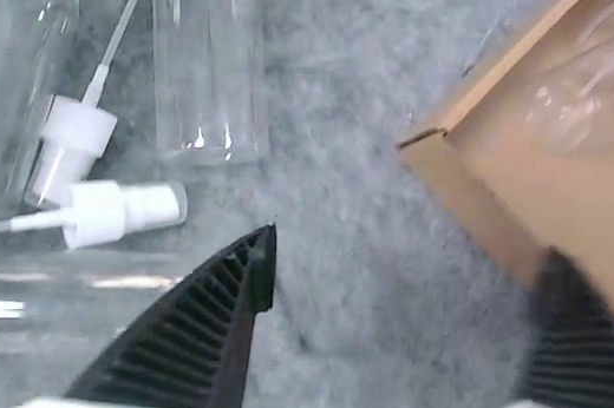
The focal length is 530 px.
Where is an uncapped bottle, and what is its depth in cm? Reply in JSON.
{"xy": [208, 54], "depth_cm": 23.4}
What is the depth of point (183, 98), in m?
0.228
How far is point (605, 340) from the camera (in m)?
0.092
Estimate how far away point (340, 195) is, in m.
0.238
